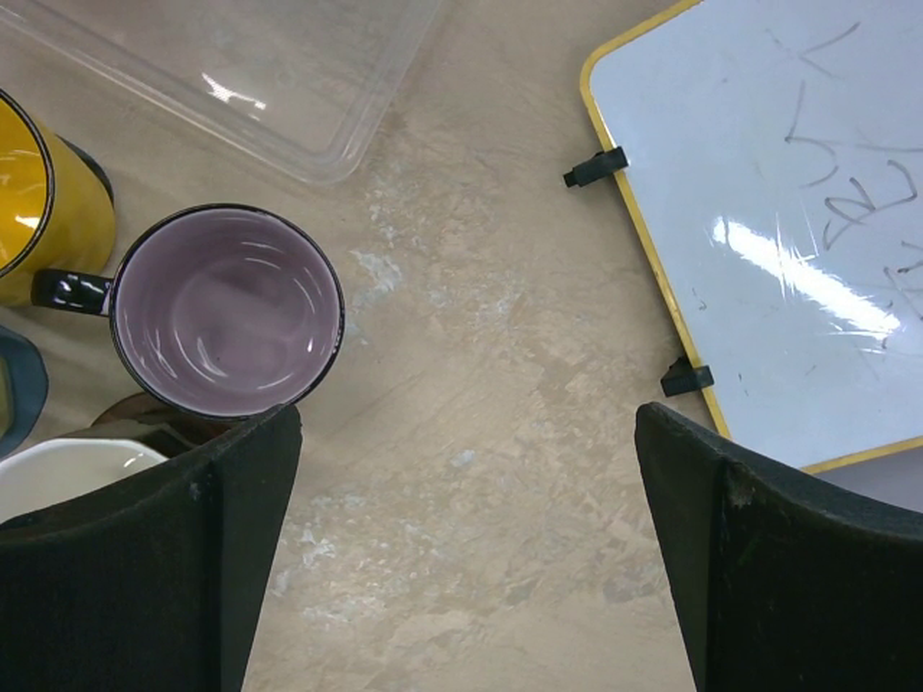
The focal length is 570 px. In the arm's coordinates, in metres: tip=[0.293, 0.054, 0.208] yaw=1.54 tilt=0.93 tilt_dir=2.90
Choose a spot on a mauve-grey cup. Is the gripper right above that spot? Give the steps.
Mauve-grey cup: at (225, 309)
Where the gripper would land: (381, 384)
Gap right in the image ≈ -0.085 m
Gap up in the image ≈ 0.043 m
Image right, in the arm's axes = (cos(yaw), sin(yaw)) = (cos(1.54), sin(1.54)) = (0.031, 1.000)
Image up, in the arm's axes = (-sin(yaw), cos(yaw)) = (-1.000, 0.031)
Move = gap right · image right + gap up · image up = -0.085 · (0.031, 1.000) + 0.043 · (-1.000, 0.031) = (-0.046, -0.084) m
New position = tip + move = (0.293, 0.054) + (-0.046, -0.084) = (0.247, -0.030) m
Length of the move = √((-0.046)² + (-0.084)²) = 0.096 m
Lined up (within 0.02 m)? 0.096 ≥ 0.02, so no
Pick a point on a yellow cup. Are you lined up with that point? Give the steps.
Yellow cup: at (55, 193)
Where the gripper would land: (381, 384)
Gap right in the image ≈ -0.136 m
Gap up in the image ≈ 0.080 m
Image right, in the arm's axes = (cos(yaw), sin(yaw)) = (cos(1.54), sin(1.54)) = (0.031, 1.000)
Image up, in the arm's axes = (-sin(yaw), cos(yaw)) = (-1.000, 0.031)
Move = gap right · image right + gap up · image up = -0.136 · (0.031, 1.000) + 0.080 · (-1.000, 0.031) = (-0.084, -0.134) m
New position = tip + move = (0.293, 0.054) + (-0.084, -0.134) = (0.209, -0.080) m
Length of the move = √((-0.084)² + (-0.134)²) = 0.158 m
Lined up (within 0.02 m)? 0.158 ≥ 0.02, so no
